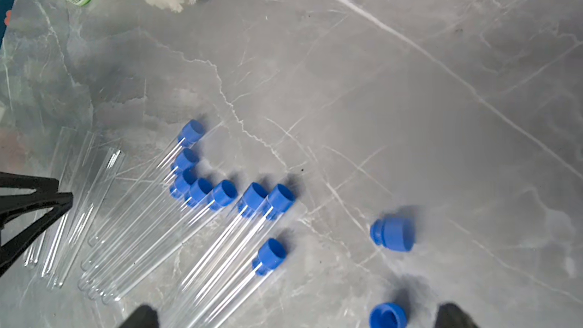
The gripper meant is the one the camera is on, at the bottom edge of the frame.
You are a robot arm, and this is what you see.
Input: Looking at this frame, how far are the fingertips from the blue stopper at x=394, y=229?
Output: The blue stopper at x=394, y=229 is 11.2 centimeters away.
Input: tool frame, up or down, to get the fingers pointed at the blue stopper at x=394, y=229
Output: Move down.
